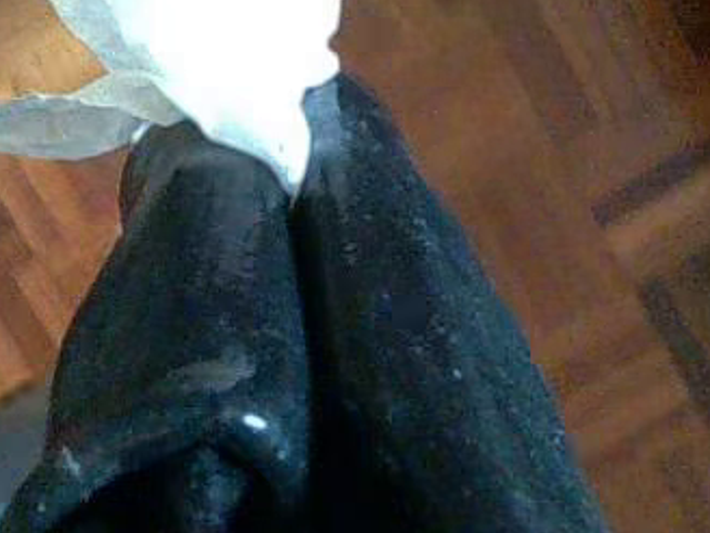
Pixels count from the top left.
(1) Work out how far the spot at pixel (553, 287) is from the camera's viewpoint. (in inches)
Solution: Estimated at 27.5 in.
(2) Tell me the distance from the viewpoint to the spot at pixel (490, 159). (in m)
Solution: Estimated at 0.670 m.
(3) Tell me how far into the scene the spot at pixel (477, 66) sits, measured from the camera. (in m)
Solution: Somewhere near 0.653 m.
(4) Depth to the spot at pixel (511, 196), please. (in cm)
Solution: The spot at pixel (511, 196) sits about 67.8 cm away.
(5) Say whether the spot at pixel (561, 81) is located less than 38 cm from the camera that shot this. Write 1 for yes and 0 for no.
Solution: 0
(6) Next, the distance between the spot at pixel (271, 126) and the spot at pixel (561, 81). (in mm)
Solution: Approximately 627 mm.
